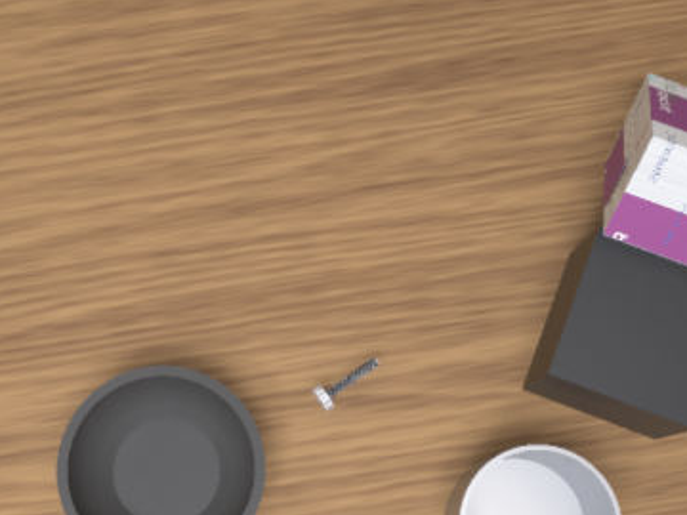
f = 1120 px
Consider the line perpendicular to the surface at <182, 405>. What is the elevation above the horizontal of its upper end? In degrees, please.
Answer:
49 degrees.
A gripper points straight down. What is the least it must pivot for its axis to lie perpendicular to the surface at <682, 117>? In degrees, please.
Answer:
46 degrees.
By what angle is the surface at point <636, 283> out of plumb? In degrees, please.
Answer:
90 degrees.
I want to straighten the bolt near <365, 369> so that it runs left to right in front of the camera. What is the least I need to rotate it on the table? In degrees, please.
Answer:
36 degrees.
